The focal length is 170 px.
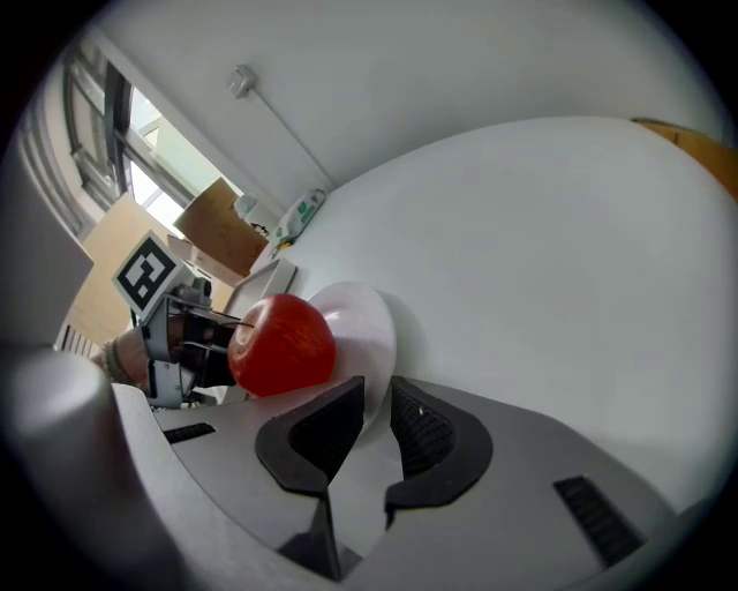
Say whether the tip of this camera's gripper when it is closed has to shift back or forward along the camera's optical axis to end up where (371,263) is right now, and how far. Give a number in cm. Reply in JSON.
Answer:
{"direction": "forward", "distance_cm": 8.1}

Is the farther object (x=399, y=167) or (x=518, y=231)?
(x=399, y=167)

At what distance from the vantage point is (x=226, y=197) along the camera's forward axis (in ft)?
2.053

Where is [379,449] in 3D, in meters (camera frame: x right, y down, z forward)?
(0.002, 0.094, 0.085)

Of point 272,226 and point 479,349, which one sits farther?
point 272,226

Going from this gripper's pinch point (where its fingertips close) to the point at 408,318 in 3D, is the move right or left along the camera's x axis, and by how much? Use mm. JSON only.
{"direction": "right", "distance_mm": 31}

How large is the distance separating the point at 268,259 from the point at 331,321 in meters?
0.446

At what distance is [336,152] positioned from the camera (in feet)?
1.533

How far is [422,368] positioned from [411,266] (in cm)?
8.9

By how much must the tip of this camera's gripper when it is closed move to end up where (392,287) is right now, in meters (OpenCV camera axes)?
(0.021, -0.059, 0.046)

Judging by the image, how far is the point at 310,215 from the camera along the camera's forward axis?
0.439 m

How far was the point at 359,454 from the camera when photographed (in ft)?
0.290

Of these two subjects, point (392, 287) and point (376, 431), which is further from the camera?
point (392, 287)

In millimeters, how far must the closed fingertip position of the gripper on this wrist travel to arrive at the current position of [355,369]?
22

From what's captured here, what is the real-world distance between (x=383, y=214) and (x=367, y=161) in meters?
0.397

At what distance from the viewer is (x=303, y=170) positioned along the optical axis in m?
0.530

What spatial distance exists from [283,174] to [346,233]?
1.840 ft

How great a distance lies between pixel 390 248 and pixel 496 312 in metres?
0.123

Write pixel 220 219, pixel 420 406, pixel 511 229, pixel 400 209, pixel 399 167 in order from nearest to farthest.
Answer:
pixel 420 406 → pixel 511 229 → pixel 400 209 → pixel 399 167 → pixel 220 219

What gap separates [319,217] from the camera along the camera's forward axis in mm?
404

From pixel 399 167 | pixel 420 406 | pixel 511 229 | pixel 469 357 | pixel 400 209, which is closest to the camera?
pixel 420 406

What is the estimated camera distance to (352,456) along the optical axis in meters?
0.088

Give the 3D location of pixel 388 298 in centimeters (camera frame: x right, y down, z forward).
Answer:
(1.0, 0.3, 14.9)

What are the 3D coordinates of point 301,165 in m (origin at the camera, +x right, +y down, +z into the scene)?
(-0.269, -0.462, 0.514)

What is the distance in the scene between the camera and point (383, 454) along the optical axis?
8.2 cm

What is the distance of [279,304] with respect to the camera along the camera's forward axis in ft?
0.386

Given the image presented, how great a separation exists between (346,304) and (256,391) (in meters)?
0.101
